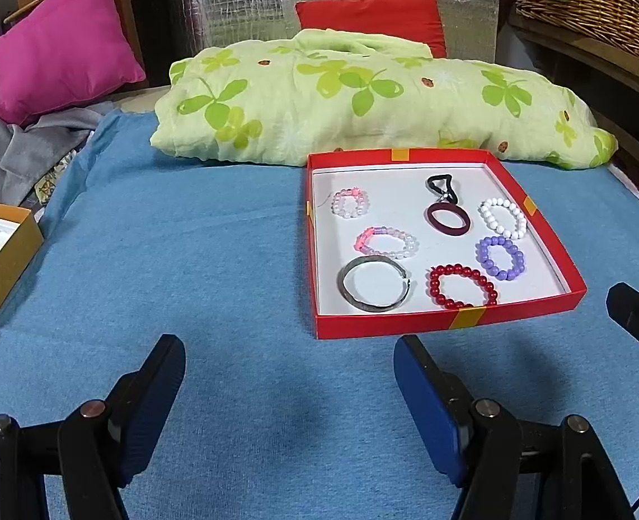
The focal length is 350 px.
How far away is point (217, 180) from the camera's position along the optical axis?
1.531 feet

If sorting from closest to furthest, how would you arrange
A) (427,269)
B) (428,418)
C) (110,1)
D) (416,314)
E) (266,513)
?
(428,418), (266,513), (416,314), (427,269), (110,1)

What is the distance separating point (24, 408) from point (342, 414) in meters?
0.30

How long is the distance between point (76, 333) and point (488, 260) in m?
0.42

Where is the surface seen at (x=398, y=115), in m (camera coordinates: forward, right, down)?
(0.439, 0.113, -0.198)

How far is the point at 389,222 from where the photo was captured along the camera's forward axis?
0.38 m

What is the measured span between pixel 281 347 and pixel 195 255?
0.500ft

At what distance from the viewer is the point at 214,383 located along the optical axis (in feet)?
0.82

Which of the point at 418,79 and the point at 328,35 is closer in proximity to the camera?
the point at 418,79

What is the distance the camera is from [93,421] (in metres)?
0.06

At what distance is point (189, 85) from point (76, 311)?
0.38m

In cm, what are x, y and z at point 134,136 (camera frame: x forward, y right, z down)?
(53.3, -33.5, -22.6)

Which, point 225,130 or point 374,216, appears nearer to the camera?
point 374,216

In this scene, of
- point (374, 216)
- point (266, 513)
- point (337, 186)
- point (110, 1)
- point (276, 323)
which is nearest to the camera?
point (266, 513)

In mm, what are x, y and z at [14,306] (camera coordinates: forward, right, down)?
(304, -382, 64)

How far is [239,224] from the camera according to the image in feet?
1.28

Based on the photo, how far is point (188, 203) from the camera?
429 mm

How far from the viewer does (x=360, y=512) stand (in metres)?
0.18

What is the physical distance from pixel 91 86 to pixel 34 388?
659 mm

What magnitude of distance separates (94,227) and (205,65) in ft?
1.07

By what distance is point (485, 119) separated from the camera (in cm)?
42.7

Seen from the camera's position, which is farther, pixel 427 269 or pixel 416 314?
pixel 427 269

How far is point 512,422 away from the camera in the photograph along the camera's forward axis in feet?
0.23
